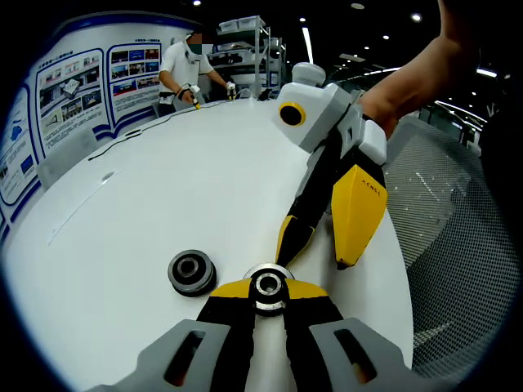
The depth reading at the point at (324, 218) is 20.3 centimeters.
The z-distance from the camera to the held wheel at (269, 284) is 12.7 centimeters.
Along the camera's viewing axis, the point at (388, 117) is 15.5 centimeters out.
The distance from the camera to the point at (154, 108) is 176.5 centimeters.
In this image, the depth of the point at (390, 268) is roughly 13.9 centimeters.
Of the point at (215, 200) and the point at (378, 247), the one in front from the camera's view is the point at (378, 247).
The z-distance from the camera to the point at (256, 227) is 19.2 centimeters.
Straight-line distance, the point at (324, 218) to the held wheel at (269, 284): 11.2 centimeters.
